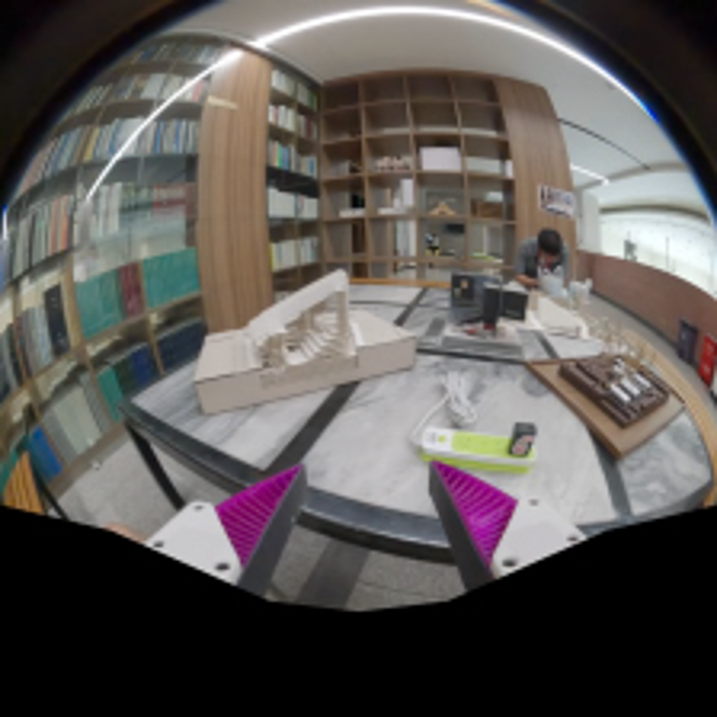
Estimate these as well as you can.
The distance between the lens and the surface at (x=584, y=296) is 137 cm.
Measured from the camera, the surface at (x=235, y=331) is 79 cm away.
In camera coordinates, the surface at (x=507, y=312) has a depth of 84 cm.
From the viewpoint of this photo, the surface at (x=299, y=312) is 61 cm away.
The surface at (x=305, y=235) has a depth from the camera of 306 cm.
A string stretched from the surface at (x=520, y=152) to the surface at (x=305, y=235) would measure 273 cm.
